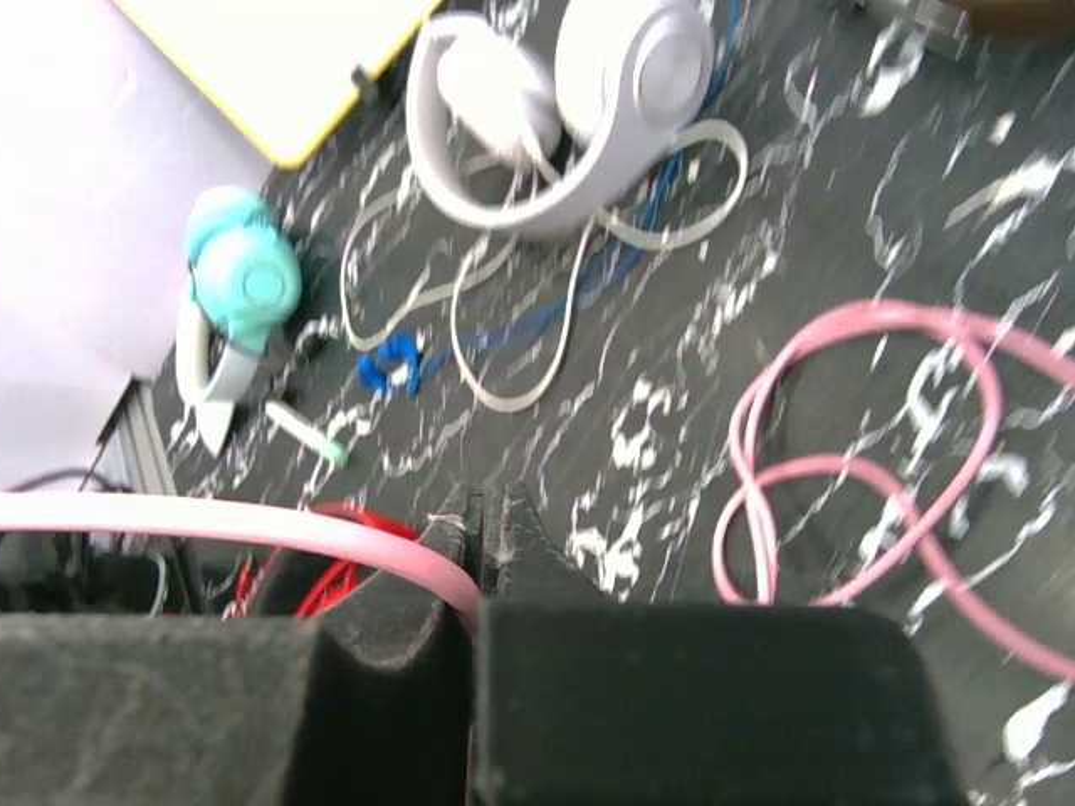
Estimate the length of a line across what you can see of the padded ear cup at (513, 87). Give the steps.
Real span ≈ 5.5 cm
Edge pixels: (467, 128), (541, 63)
Apparent span = sqrt((541 - 467)^2 + (128 - 63)^2) = 98 px
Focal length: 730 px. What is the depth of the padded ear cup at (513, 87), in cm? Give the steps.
Distance from the camera = focal length * real span / apparent span = 730 * 5.5 / 98 = 41.0 cm
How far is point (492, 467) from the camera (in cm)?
40.3
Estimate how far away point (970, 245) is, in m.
0.270
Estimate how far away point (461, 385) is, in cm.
44.2
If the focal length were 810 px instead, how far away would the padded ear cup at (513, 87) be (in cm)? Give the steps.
Distance from the camera = focal length * real span / apparent span = 810 * 5.5 / 98 = 45.5 cm
